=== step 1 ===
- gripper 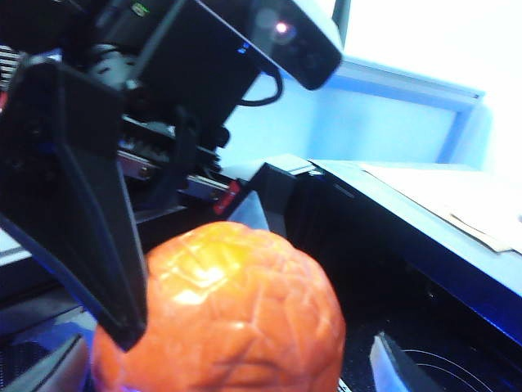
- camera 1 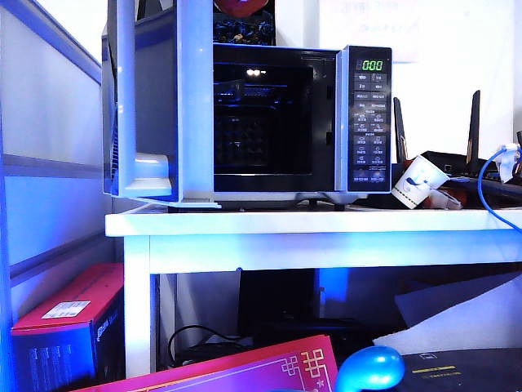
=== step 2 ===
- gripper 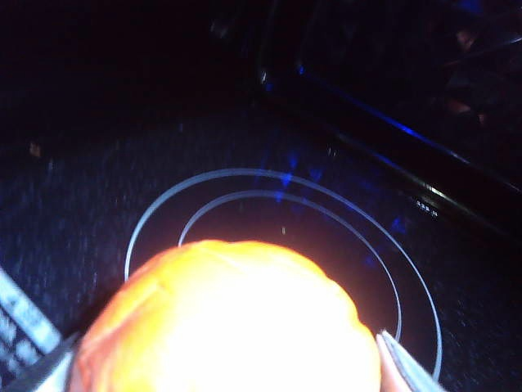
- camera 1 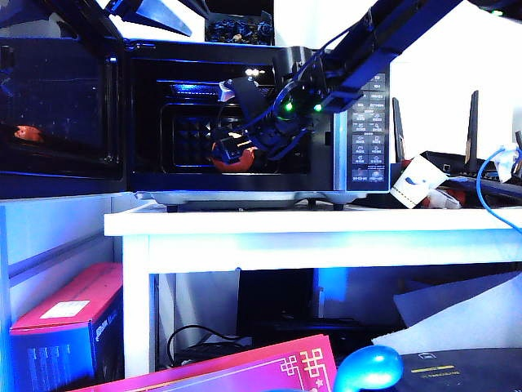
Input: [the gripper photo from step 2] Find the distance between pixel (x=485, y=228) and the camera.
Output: The camera is 27.0 cm from pixel (x=485, y=228).
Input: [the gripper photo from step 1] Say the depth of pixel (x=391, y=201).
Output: 30.1 cm.
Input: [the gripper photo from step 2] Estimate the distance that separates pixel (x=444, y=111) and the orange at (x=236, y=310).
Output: About 28.0 cm, straight-line.
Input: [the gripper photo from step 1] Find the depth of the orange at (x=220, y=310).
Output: I'd say 9.0 cm.
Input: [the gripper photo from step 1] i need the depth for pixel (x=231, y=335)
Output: Around 8.7 cm.
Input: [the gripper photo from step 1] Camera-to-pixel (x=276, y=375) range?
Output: That's 8.9 cm.
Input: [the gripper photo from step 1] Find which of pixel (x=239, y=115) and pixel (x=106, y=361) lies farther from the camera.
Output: It would be pixel (x=239, y=115).
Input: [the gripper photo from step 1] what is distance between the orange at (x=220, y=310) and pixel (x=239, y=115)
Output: They're about 40.9 cm apart.
